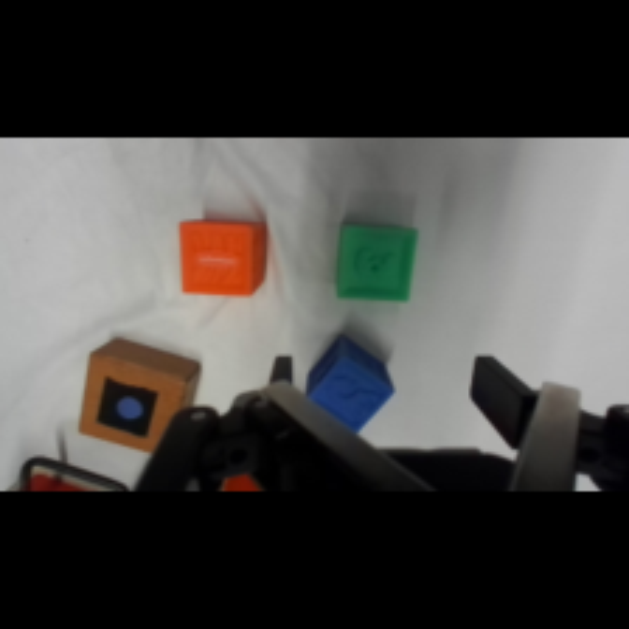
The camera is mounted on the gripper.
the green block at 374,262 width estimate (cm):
5.5
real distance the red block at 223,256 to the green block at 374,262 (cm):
11.5
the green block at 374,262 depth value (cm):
25.8
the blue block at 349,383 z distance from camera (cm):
28.4
